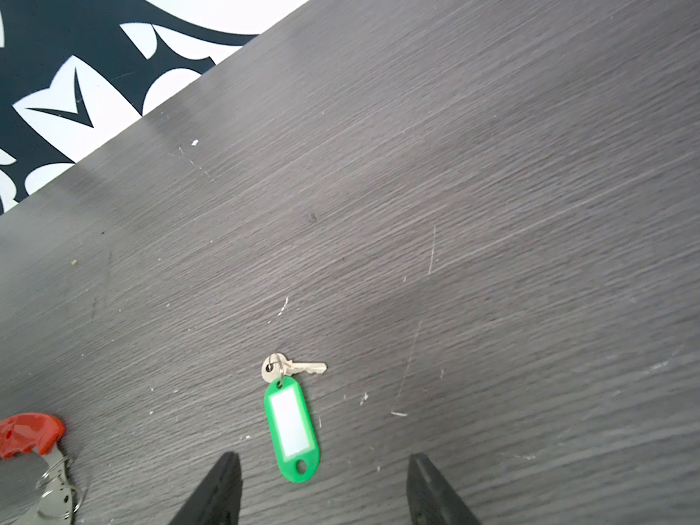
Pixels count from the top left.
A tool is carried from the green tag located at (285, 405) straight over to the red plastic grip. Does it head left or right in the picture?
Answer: left
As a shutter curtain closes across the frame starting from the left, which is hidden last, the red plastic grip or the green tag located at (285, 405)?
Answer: the green tag
